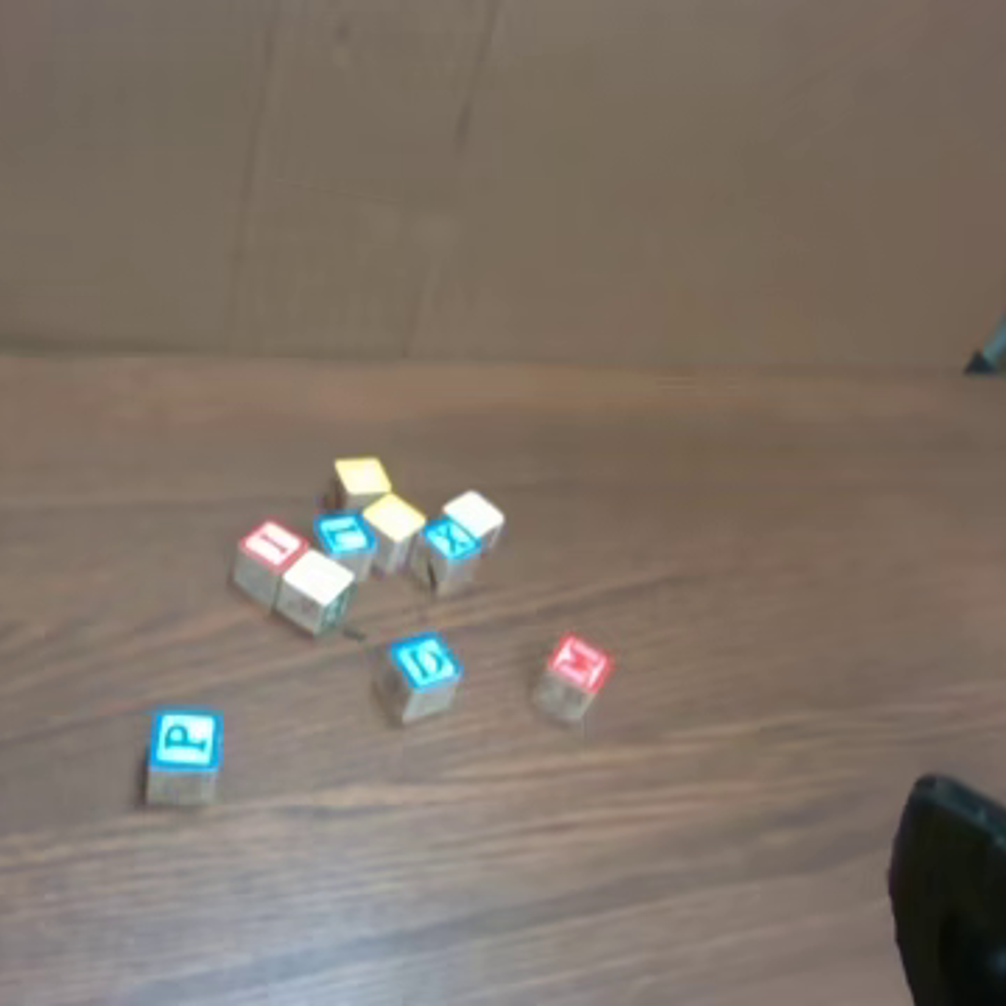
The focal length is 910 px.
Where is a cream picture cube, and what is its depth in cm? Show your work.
Position in the image: (319, 582)
Edges: (296, 621), (334, 563)
Apparent size = √((334 - 296)² + (621 - 563)²) = 69 px
Real size ≈ 3.8 cm
Distance = focal length × real size / apparent size = 910 × 3.8 / 69 = 50.1 cm
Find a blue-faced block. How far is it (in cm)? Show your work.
Position in the image: (417, 680)
Edges: (378, 691), (457, 662)
Apparent size = √((457 - 378)² + (691 - 662)²) = 84 px
Real size ≈ 4.4 cm
Distance = focal length × real size / apparent size = 910 × 4.4 / 84 = 47.7 cm
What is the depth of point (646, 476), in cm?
70.1
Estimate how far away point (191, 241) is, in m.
0.629
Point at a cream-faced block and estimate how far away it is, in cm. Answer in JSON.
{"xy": [473, 512], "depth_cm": 56.8}
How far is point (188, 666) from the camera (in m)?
0.472
